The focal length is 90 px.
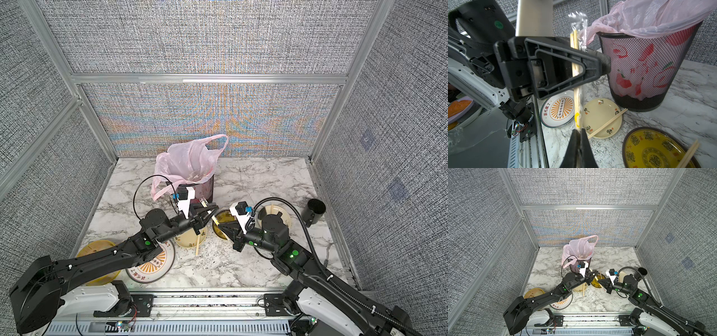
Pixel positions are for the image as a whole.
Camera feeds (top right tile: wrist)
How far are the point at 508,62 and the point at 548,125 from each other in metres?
0.361

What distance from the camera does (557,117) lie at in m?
0.421

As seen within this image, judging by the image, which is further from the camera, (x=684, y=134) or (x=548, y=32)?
(x=684, y=134)

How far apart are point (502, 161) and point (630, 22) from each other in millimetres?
651

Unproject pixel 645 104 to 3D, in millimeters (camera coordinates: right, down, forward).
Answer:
(220, 71, 313)

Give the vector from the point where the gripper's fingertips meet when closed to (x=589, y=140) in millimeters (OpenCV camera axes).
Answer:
(36, 137, 226)

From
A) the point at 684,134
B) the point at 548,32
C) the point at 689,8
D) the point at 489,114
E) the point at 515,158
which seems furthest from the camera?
the point at 489,114

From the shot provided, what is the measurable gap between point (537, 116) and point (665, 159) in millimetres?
486

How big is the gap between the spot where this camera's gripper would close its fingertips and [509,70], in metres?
0.095

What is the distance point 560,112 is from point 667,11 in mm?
485

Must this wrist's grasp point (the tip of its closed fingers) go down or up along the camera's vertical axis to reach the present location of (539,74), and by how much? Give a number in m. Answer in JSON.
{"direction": "up", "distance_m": 0.058}

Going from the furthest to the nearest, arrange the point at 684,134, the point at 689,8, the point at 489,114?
the point at 489,114, the point at 684,134, the point at 689,8

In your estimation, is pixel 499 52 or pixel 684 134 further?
pixel 684 134

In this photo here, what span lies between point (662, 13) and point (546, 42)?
345 millimetres

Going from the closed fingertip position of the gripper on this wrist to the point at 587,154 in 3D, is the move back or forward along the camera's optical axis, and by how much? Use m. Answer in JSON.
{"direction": "back", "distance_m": 0.032}

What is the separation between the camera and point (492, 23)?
132 mm

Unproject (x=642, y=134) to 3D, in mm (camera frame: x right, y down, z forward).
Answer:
(189, 146, 280)

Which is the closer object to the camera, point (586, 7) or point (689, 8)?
point (689, 8)

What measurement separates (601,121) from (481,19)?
15.04 inches

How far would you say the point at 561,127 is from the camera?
1.276ft

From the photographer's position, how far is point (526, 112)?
0.440 m

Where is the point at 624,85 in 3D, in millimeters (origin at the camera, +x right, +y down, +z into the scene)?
(139, 12, 289)

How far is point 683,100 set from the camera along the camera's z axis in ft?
1.059

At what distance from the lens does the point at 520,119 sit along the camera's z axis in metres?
0.425

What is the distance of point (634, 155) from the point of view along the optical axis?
256 mm

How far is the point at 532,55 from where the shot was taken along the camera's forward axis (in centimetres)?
10.1

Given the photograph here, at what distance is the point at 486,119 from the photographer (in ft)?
1.904
